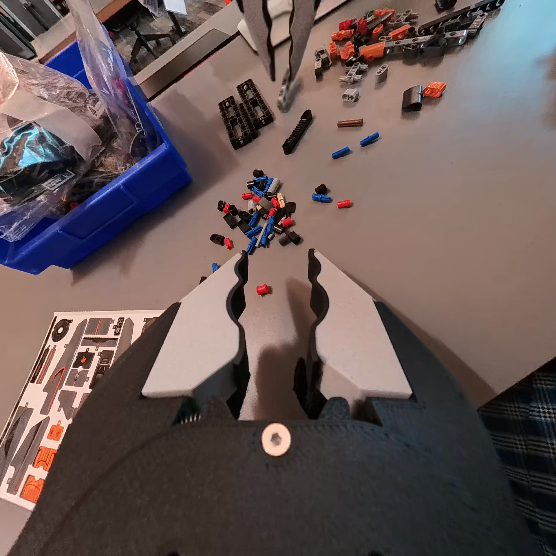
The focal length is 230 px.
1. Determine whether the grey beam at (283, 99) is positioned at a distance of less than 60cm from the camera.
yes
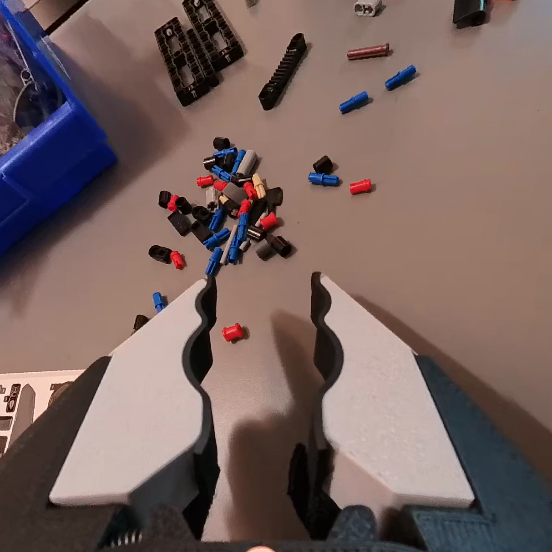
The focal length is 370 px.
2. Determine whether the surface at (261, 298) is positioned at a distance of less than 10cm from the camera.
no
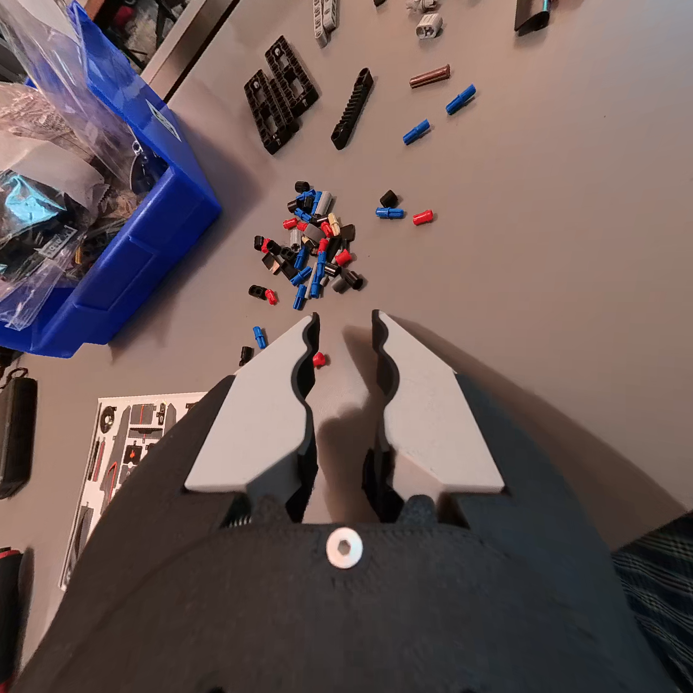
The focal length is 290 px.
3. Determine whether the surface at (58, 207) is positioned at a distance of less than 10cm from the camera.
no
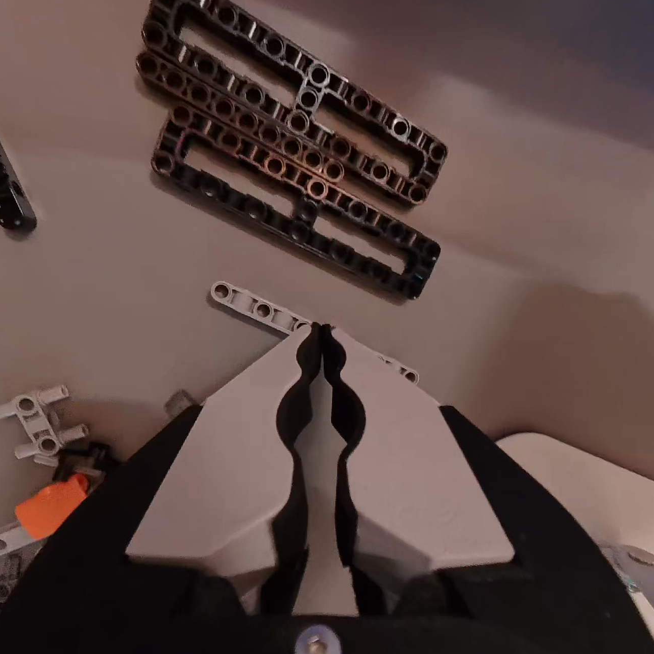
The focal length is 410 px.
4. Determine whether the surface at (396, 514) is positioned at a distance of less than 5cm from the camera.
no
